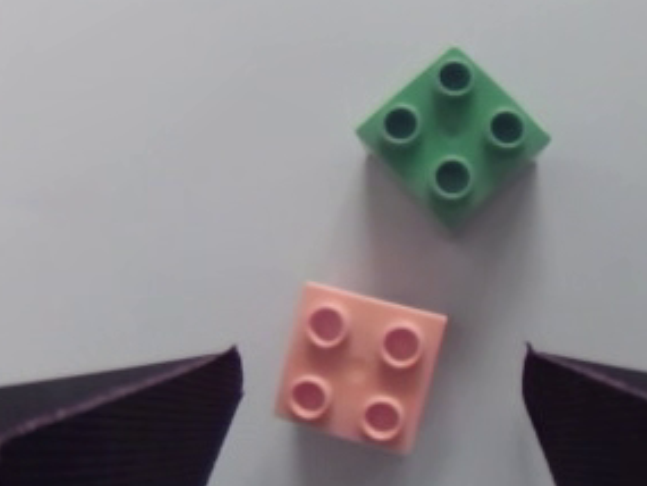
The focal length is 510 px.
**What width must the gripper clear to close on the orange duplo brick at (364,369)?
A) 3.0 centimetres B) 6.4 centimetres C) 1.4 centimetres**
A

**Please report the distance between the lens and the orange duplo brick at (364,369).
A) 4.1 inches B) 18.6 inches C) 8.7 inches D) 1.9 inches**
A

